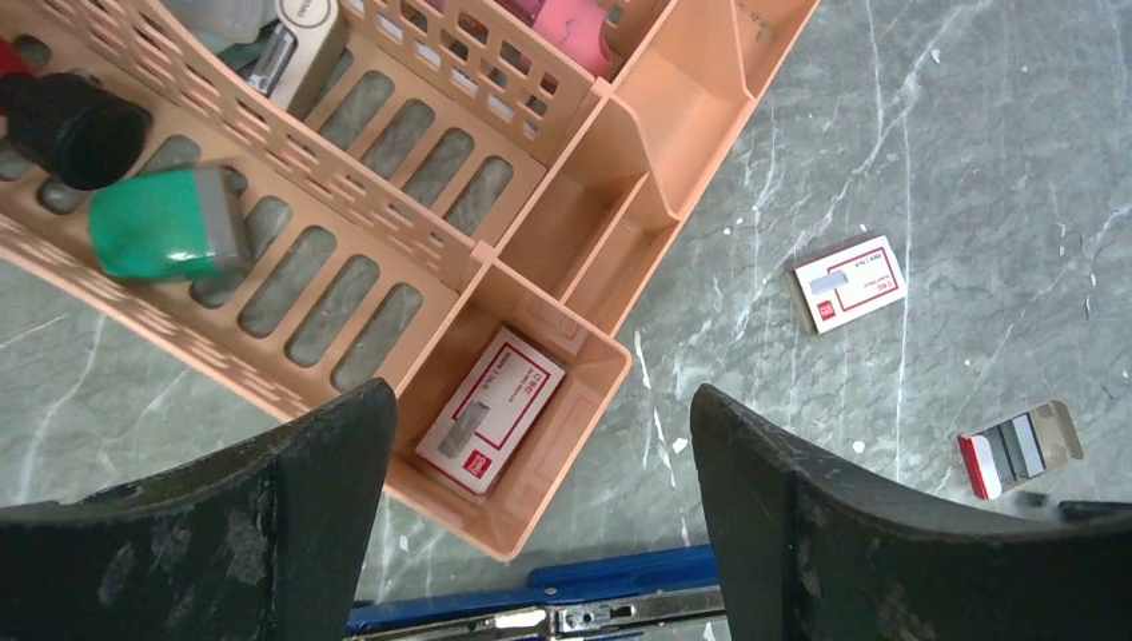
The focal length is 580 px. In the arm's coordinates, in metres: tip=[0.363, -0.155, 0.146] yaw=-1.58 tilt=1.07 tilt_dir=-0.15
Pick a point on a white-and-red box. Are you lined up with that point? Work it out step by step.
White-and-red box: pixel (509, 386)
Spot straight below the gripper: (487, 404)
Offset right in the picture ≈ 0.010 m
Offset up in the picture ≈ 0.009 m
Picture right, in the arm's axes = (cos(yaw), sin(yaw)) = (cos(-1.58), sin(-1.58)) = (-0.009, -1.000)
Picture up, in the arm's axes = (-sin(yaw), cos(yaw)) = (1.000, -0.009)
Move = offset right × picture right + offset up × picture up = 0.010 × (-0.009, -1.000) + 0.009 × (1.000, -0.009) = (0.009, -0.010) m
New position = tip + move = (0.363, -0.155) + (0.009, -0.010) = (0.372, -0.165) m
Length of the move = √(0.009² + (-0.010)²) = 0.013 m
Lined up (within 0.02 m)? 0.013 < 0.02, so yes
